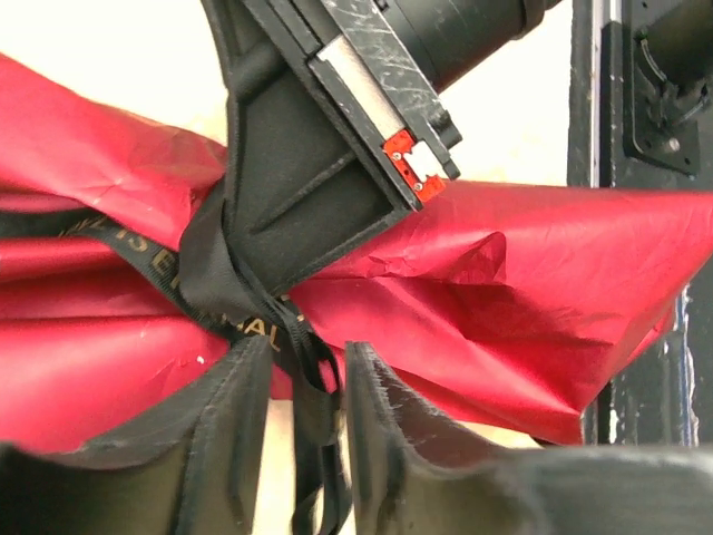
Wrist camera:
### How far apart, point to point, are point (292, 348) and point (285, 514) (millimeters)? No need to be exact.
113 mm

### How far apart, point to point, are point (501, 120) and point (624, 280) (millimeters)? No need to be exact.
177 mm

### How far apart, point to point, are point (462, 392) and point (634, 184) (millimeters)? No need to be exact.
253 mm

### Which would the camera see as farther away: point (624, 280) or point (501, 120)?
point (501, 120)

